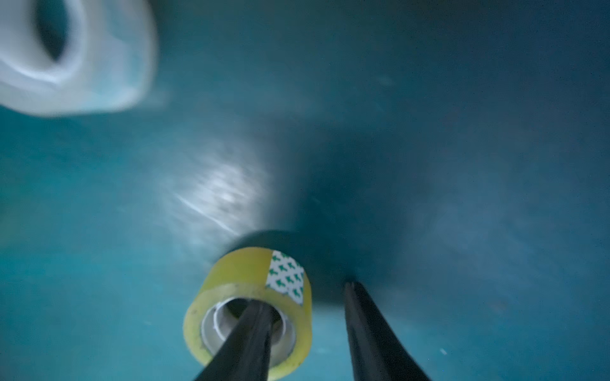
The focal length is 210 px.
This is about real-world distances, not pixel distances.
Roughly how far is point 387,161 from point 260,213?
0.05 m

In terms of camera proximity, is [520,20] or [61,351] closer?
[520,20]

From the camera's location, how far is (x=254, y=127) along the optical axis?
7.7cm

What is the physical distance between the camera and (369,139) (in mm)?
78

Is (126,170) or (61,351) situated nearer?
(126,170)

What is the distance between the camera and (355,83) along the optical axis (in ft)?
0.24

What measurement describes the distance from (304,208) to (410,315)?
71 mm

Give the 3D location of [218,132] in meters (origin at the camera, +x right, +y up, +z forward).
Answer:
(-0.031, 0.018, 0.077)

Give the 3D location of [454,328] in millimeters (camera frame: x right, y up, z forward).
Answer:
(72, -64, 102)

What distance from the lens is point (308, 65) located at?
0.233 feet

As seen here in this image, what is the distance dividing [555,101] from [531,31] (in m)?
0.02

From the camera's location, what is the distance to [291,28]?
68 mm

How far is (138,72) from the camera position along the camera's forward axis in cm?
6.8

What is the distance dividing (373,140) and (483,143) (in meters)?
0.04

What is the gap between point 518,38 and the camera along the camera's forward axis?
6.8 centimetres

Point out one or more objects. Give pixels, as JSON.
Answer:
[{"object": "yellowish transparent tape", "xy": [251, 274]}]

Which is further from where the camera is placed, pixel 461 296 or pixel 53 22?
pixel 461 296

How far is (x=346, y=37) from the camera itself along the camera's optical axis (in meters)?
0.07
